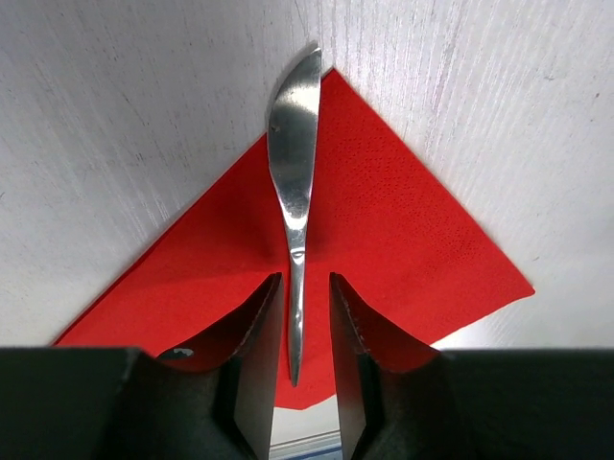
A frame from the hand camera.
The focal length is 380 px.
To place the utensil at 293,117 at the red paper napkin at 389,229, the robot would have to move it horizontally to the right in the image.
The vertical direction in the picture that takes the utensil at 293,117 to the red paper napkin at 389,229 is down.
depth from camera, the red paper napkin at 389,229 vs the utensil at 293,117: farther
